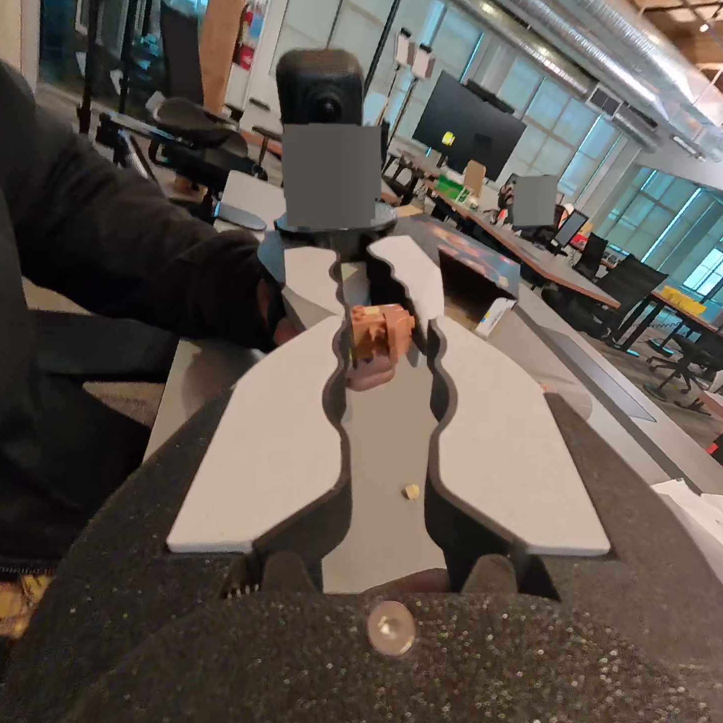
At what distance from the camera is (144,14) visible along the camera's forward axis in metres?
2.064

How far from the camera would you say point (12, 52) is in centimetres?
302.1

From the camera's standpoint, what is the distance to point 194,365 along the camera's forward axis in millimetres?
309

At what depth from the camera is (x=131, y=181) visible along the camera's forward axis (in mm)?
338

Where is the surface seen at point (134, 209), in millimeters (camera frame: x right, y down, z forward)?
(-174, -119, 326)

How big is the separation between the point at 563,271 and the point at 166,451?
322.5 centimetres

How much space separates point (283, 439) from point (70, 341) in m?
0.434

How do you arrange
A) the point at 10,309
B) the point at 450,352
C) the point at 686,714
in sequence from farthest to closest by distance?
the point at 10,309, the point at 450,352, the point at 686,714

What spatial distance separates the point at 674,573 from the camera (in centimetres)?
5.7

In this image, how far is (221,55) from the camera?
8.101 feet

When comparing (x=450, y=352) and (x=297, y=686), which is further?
(x=450, y=352)

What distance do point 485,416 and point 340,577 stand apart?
175mm

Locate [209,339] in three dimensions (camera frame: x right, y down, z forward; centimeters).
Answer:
(-12.1, -1.9, 33.9)

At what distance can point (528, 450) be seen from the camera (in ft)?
0.255

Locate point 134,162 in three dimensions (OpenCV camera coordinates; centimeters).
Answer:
(-28.0, -25.0, 52.1)

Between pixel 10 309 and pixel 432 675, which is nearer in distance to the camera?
pixel 432 675

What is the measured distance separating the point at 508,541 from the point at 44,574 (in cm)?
23.2

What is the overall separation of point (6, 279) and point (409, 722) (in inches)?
10.88

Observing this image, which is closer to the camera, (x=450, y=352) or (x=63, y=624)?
(x=63, y=624)

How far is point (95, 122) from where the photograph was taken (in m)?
2.658

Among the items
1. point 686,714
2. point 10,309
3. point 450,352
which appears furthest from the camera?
point 10,309

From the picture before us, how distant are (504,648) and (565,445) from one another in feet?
0.140

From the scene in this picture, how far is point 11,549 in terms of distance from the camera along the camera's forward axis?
0.627 feet
